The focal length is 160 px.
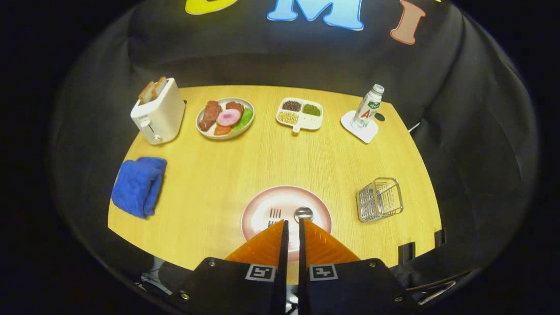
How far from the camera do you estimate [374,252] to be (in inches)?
11.67

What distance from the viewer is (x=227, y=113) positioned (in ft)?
1.64

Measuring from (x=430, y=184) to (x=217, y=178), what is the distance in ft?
2.39

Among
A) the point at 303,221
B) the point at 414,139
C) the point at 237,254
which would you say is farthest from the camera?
the point at 414,139

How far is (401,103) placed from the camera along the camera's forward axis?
0.68 metres

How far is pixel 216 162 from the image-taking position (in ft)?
1.41

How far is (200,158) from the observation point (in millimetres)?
431

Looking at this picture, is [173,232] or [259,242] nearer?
[259,242]

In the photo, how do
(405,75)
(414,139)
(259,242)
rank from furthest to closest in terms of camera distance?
(414,139) > (405,75) > (259,242)

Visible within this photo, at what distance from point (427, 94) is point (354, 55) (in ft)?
1.81

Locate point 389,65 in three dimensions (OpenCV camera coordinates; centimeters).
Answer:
(48.3, -48.2, 49.6)

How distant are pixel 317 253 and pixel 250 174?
347 millimetres

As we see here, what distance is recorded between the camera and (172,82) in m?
0.38

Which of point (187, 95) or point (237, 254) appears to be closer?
point (237, 254)

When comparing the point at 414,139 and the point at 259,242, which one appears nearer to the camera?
the point at 259,242

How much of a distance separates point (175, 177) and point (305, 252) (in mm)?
434

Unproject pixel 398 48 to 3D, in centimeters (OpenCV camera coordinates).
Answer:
(49.4, -54.9, 39.7)

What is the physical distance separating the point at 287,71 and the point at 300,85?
97 mm

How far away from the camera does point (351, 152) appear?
1.585 feet

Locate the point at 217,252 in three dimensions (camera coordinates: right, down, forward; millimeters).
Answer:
(-152, 250, 293)

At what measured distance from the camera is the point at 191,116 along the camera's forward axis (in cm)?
52.5

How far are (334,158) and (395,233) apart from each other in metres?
0.33

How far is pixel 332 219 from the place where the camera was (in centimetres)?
36.0
